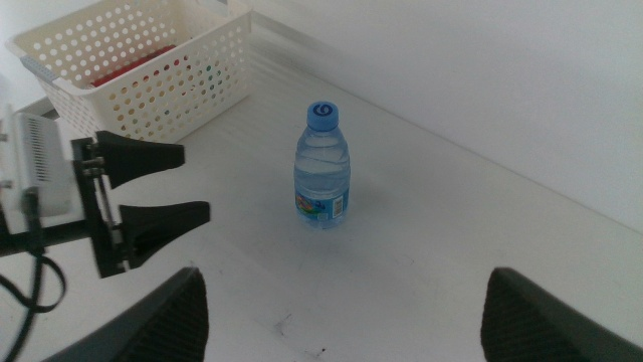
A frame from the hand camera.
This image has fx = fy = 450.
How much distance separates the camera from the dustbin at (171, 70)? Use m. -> It's roughly 0.571 meters from the lens.
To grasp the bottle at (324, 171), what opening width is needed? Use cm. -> About 6.0 centimeters across.
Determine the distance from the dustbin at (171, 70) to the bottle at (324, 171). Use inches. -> They're about 9.7 inches apart.
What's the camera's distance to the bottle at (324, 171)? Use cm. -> Somewhere near 47.9 centimeters.
